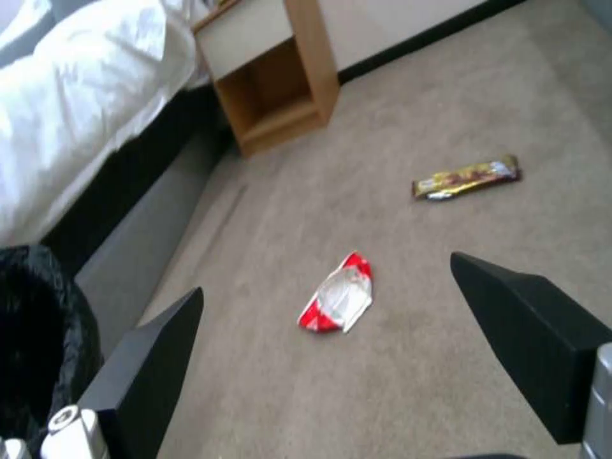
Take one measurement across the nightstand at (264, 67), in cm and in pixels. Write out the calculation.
True span: about 48.6 cm
Opposite edges: (214, 86), (329, 44)
Span in the image = sqrt((329 - 214)^2 + (86 - 44)^2) = 122 px
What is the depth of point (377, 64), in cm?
134.4
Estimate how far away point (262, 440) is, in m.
0.492
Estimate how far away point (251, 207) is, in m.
1.039
